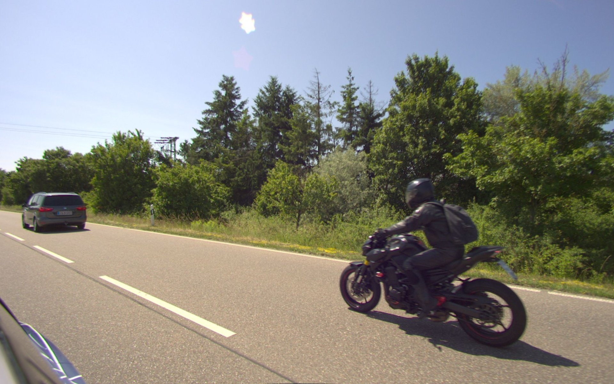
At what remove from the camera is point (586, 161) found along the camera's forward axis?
25.6ft

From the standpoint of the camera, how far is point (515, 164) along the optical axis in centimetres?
855

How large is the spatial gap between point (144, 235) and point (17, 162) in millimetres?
48140

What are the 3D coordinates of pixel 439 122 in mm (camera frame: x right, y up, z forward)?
(6094, 2964, 14140)

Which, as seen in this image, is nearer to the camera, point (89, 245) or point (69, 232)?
point (89, 245)

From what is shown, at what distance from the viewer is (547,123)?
888 centimetres

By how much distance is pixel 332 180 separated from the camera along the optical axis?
15.5 metres

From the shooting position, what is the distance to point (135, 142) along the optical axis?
29.0m

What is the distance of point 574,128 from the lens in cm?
846

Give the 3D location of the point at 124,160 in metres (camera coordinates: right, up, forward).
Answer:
(-14.83, 2.44, 26.58)

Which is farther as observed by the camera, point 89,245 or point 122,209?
point 122,209

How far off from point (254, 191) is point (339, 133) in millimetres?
9691

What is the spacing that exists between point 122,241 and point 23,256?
285 cm

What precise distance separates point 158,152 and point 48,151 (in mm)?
15367

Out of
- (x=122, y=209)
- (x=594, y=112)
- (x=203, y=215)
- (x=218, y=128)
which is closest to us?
(x=594, y=112)

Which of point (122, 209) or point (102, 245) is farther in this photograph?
point (122, 209)

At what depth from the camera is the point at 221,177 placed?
1101 inches

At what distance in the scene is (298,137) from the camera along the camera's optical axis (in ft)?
78.0

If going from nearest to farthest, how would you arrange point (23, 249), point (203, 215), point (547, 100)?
point (547, 100), point (23, 249), point (203, 215)

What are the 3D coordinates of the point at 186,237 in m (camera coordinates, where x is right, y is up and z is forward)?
(-4.30, -1.68, 11.83)

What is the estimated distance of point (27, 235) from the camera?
1303cm

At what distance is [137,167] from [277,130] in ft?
43.8

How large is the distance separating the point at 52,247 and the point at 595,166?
1561 cm
